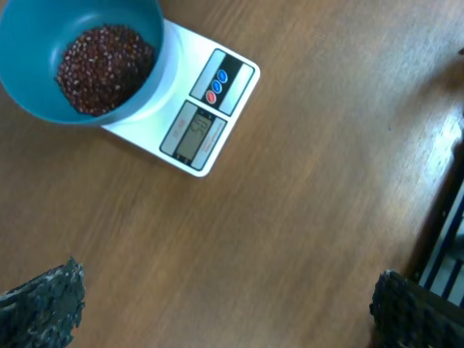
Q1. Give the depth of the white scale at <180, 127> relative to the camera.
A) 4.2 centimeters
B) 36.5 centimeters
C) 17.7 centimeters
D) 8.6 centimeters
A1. B) 36.5 centimeters

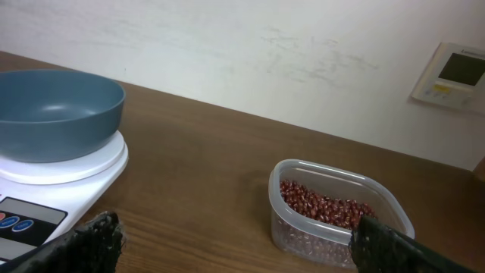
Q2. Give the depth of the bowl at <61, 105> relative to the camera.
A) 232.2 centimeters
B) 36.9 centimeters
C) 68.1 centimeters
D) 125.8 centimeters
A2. B) 36.9 centimeters

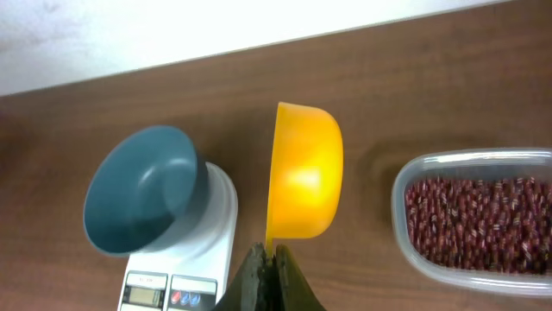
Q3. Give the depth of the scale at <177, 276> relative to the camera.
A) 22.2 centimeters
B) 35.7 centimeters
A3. B) 35.7 centimeters

